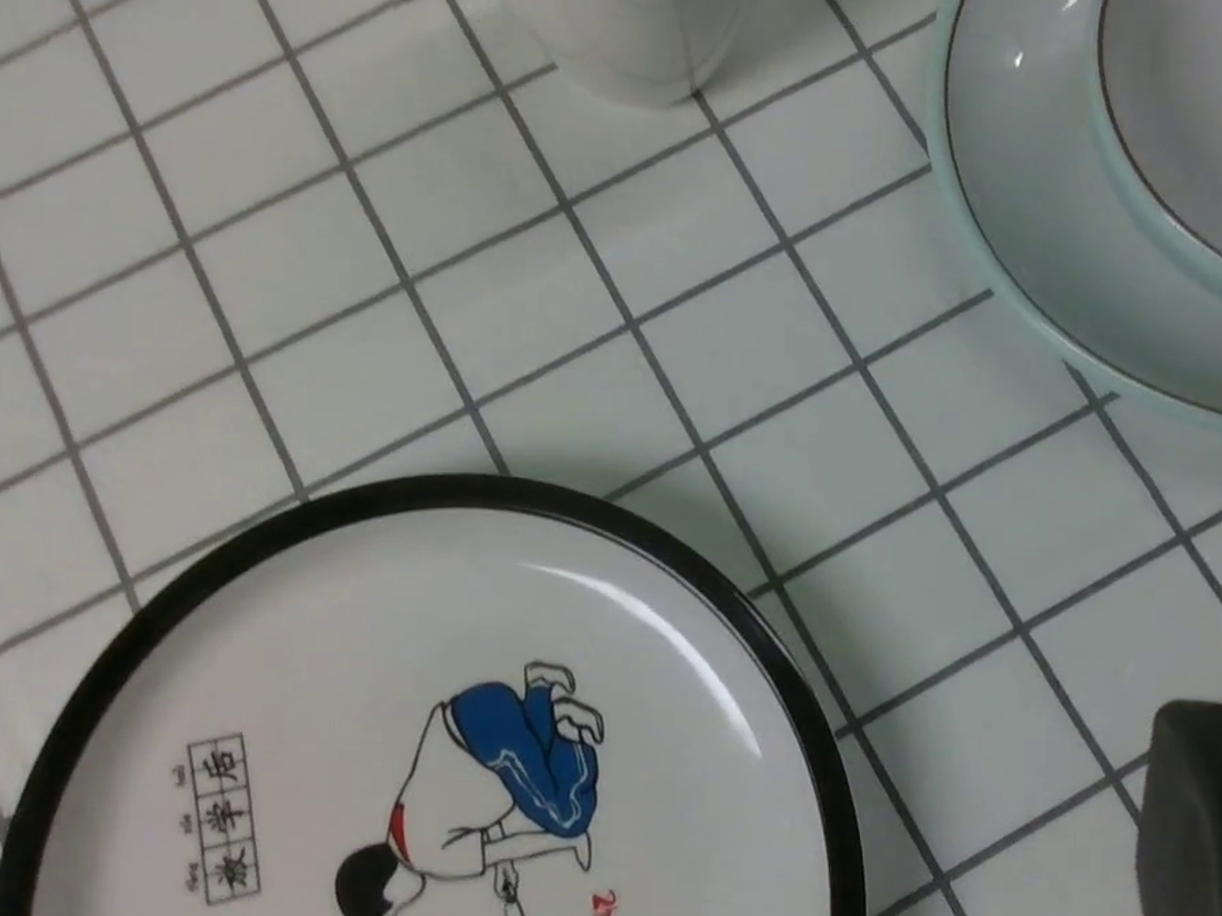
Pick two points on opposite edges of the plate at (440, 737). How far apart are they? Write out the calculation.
Real size ≈ 17.0 cm
Edges: (60, 716), (821, 716)
Size in pixels = 821 - 60 = 761 px
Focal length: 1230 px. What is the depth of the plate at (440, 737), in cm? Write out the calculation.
Distance from the camera = focal length · real size / size in pixels = 1230 · 17.0 / 761 = 27.5 cm
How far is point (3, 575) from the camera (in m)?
0.31
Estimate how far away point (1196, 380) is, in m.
0.31
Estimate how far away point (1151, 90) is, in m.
0.31
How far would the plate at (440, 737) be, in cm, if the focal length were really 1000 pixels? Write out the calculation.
Distance from the camera = focal length · real size / size in pixels = 1000 · 17.0 / 761 = 22.3 cm
